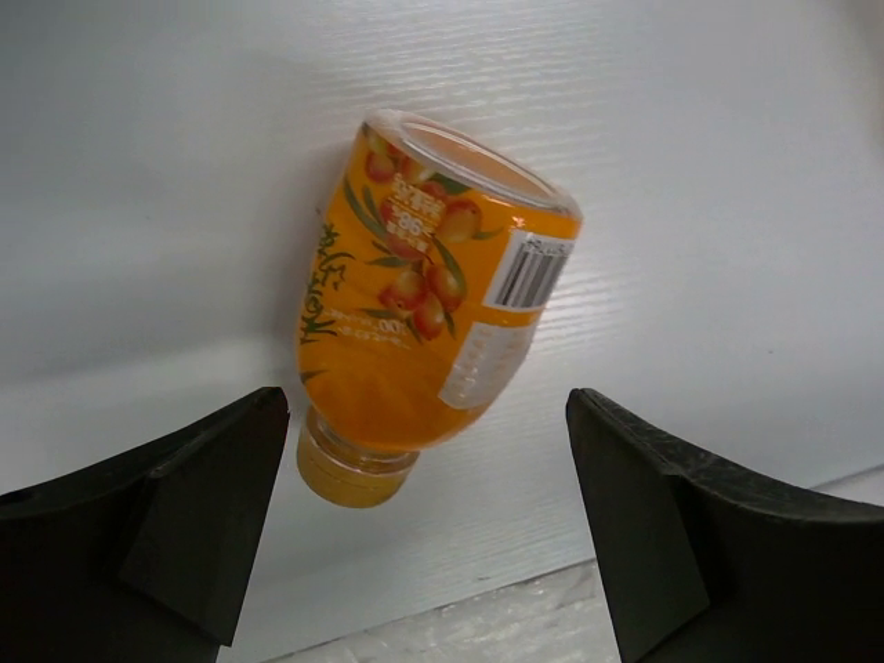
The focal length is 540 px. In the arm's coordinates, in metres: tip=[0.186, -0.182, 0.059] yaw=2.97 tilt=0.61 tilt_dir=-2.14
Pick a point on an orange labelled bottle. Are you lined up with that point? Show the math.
Orange labelled bottle: at (446, 242)
Spot straight below the gripper: (424, 398)
Offset right in the image ≈ 0.002 m
Offset up in the image ≈ 0.045 m
Image right, in the arm's axes = (cos(yaw), sin(yaw)) = (cos(2.97), sin(2.97)) = (-0.985, 0.171)
Image up, in the arm's axes = (-sin(yaw), cos(yaw)) = (-0.171, -0.985)
Move = offset right × image right + offset up × image up = 0.002 × (-0.985, 0.171) + 0.045 × (-0.171, -0.985) = (-0.010, -0.044) m
Goal = tip + move = (0.186, -0.182) + (-0.010, -0.044) = (0.176, -0.226) m
Length of the move = √((-0.010)² + (-0.044)²) = 0.045 m
Lined up (within 0.02 m)? 0.045 ≥ 0.02, so no
